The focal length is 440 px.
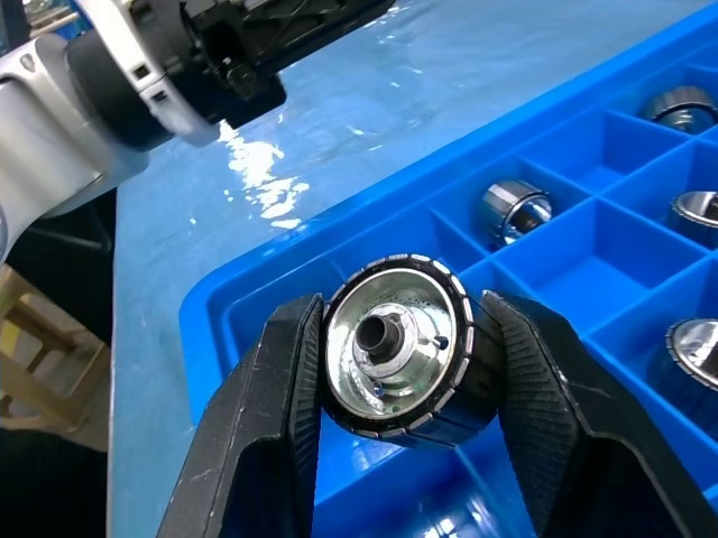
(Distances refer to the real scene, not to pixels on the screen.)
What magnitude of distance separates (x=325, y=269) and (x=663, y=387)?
131 millimetres

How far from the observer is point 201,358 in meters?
0.158

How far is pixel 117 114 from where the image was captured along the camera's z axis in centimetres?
16.1

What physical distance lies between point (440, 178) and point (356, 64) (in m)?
0.364

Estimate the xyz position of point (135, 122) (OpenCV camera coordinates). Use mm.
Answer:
(-80, -54, 164)

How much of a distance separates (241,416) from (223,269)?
13.2cm

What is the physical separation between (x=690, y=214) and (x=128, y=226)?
1.316 feet

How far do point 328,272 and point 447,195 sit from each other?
0.065m

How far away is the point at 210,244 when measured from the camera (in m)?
0.330

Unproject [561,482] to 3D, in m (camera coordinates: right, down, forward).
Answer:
(0.031, 0.031, 0.063)

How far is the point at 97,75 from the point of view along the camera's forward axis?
15.4 cm

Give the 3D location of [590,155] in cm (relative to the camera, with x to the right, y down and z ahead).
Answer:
(12.3, -5.8, 22.5)

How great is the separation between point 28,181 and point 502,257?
0.177m

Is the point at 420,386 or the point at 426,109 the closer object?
the point at 420,386

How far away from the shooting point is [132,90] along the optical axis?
0.509 ft

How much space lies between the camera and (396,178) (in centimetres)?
19.7

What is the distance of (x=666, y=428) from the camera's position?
4.85 inches

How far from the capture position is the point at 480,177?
206mm

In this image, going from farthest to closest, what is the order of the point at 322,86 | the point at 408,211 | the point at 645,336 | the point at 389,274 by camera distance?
the point at 322,86
the point at 408,211
the point at 645,336
the point at 389,274

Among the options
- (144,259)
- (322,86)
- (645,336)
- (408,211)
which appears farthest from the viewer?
(322,86)

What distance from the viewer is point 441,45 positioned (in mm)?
468

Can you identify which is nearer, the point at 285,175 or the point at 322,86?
the point at 285,175

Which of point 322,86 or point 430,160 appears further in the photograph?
point 322,86
